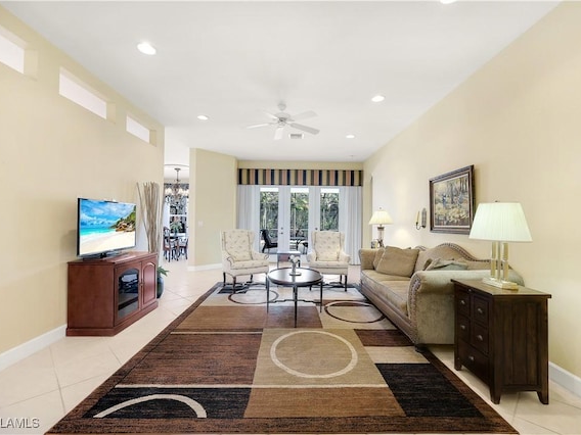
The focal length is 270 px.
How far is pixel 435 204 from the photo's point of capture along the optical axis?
391cm

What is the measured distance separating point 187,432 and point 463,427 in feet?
5.49

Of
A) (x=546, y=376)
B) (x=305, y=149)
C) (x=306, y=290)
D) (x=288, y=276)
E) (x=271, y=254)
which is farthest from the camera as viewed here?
(x=271, y=254)

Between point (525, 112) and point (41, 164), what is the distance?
4.53m

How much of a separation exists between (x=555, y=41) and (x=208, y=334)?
4.15 meters

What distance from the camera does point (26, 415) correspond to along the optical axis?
1.79m

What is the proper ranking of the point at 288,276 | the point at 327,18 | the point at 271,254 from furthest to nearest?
the point at 271,254 → the point at 288,276 → the point at 327,18

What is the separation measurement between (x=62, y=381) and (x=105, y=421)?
77cm

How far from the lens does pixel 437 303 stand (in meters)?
2.57

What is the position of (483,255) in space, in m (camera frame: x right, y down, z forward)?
(2.13, 0.42, 2.98)

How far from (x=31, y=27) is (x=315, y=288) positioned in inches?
195

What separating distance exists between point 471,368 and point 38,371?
3.51 metres

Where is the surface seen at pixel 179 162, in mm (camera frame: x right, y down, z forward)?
(-3376, -1671, 8450)

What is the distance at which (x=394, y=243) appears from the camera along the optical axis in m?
5.45

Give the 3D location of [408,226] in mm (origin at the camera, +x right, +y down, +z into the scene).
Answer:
(2112, 154, 4862)

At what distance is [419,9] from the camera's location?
2.15 metres

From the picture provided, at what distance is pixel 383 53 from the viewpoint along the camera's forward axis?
2.74m

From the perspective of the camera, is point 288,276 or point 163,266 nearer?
point 288,276

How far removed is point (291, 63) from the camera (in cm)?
295

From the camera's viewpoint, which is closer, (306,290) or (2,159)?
(2,159)

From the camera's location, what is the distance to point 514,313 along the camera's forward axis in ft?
6.23

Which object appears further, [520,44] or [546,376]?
[520,44]

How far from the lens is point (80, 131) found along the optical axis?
3156mm
